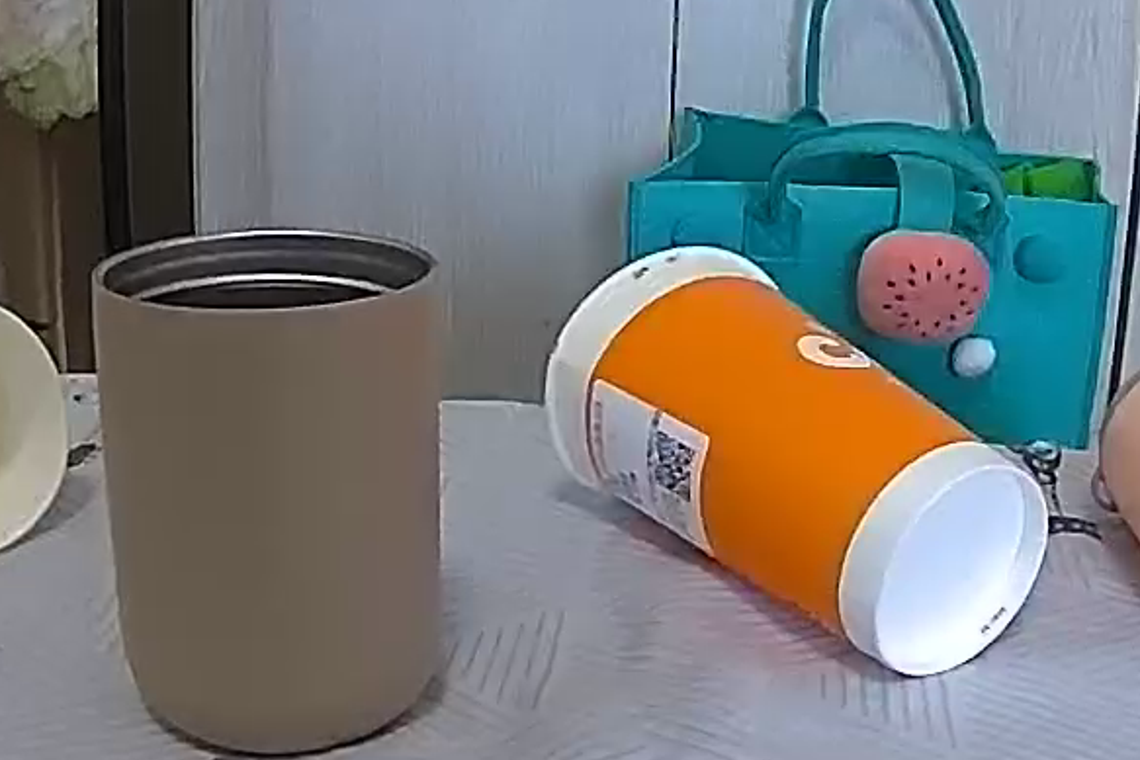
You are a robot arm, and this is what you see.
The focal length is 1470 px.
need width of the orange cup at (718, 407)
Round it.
approximately 7 centimetres
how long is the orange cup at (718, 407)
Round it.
approximately 15 centimetres
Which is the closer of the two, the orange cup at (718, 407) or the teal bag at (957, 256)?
the orange cup
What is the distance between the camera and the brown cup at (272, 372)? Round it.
approximately 27 centimetres
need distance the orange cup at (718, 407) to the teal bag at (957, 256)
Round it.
approximately 47 centimetres
